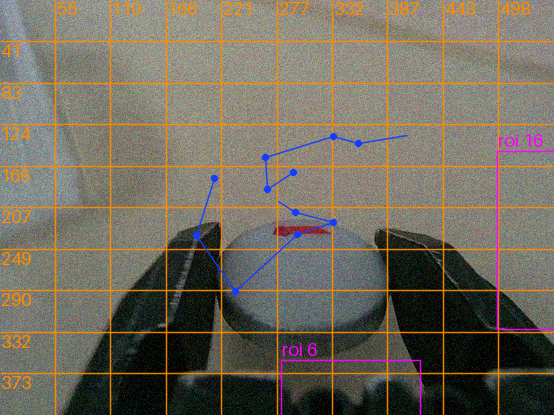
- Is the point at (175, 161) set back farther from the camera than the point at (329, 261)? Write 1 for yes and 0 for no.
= 1
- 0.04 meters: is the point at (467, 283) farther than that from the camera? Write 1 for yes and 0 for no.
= 1
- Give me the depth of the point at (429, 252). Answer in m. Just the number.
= 0.07
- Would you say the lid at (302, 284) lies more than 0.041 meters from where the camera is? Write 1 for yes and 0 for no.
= 1
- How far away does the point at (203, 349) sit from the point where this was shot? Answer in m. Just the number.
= 0.07
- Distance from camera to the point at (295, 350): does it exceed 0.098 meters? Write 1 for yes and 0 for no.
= 0
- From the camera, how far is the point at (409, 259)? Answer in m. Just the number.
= 0.08
